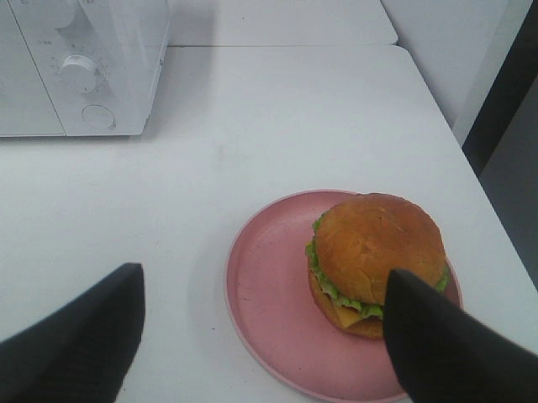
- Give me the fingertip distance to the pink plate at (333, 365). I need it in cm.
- 25.5 centimetres
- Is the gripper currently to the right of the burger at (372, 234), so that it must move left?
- No
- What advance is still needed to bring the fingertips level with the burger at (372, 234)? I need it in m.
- 0.181 metres
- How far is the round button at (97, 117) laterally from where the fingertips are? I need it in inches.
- Left by 7.6 inches
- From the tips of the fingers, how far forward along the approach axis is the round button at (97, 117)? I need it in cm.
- 39.7 centimetres
